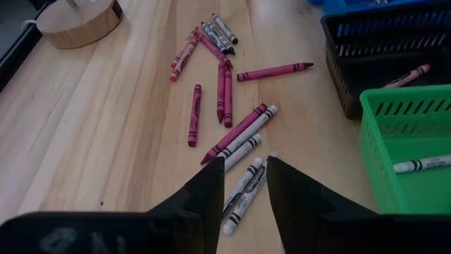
Q: Where would you grab the green tray at column 406, row 119, its left or right side, to pull it in toward the middle of the image?
A: left
Q: Would tapping the pinkish crayon at column 297, row 67 from the left move it closer to the middle of the image?
A: no
Q: Taking the top-left corner as the origin, which would have the minimum y pixel coordinate, the pinkish crayon at column 297, row 67 or the white crayon at column 252, row 169?
A: the pinkish crayon
